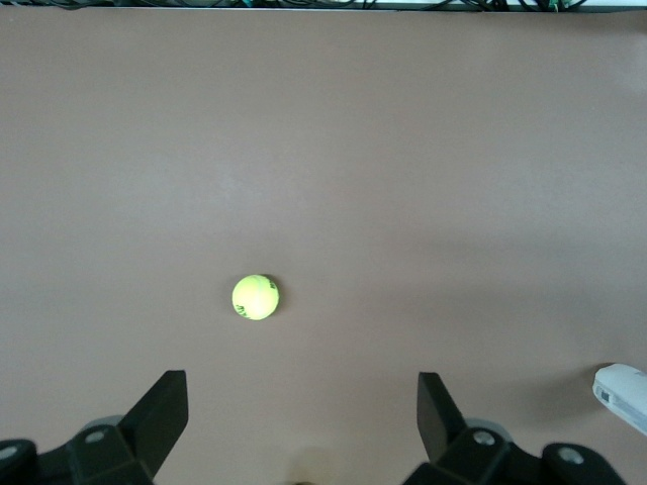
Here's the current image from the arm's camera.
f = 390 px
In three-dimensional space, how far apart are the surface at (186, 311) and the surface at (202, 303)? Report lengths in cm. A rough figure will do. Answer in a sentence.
Taking depth into account, the surface at (186, 311) and the surface at (202, 303) are 3 centimeters apart.
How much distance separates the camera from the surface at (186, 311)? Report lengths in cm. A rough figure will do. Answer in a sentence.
The surface at (186, 311) has a depth from the camera of 64 centimeters.
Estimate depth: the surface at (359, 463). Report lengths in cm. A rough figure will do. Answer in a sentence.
The camera's distance to the surface at (359, 463) comes out to 65 centimeters.
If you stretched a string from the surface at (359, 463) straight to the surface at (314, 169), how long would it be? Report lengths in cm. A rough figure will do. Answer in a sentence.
The distance from the surface at (359, 463) to the surface at (314, 169) is 49 centimeters.
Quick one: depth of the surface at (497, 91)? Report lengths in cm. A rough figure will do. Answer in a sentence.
Seen from the camera, the surface at (497, 91) lies at a depth of 59 centimeters.
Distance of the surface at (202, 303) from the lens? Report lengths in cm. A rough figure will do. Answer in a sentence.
The camera's distance to the surface at (202, 303) comes out to 64 centimeters.
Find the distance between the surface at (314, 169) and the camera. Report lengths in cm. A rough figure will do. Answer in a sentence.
The estimated depth of the surface at (314, 169) from the camera is 61 centimeters.
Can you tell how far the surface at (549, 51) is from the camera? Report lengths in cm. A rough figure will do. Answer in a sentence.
From the lens, the surface at (549, 51) is about 58 centimeters away.
